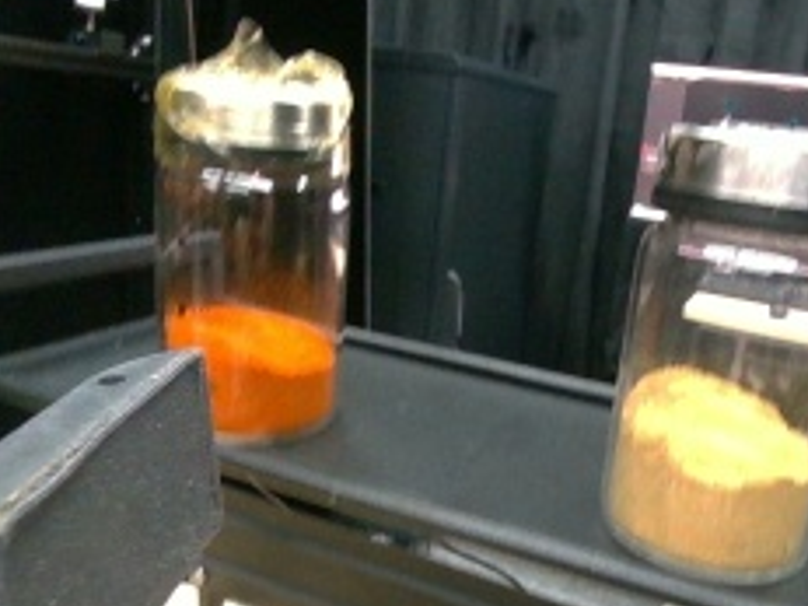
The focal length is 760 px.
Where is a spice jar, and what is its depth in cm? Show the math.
Position in the image: (753, 281)
Endpoints: (694, 576), (784, 129)
Size in the image = sqrt((784 - 694)^2 + (576 - 129)^2) = 456 px
True size: about 10.6 cm
Depth = focal length * true size / size in the image = 760 * 10.6 / 456 = 17.7 cm
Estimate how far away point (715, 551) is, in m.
0.181
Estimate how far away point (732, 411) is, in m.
0.174
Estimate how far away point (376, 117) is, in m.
1.598
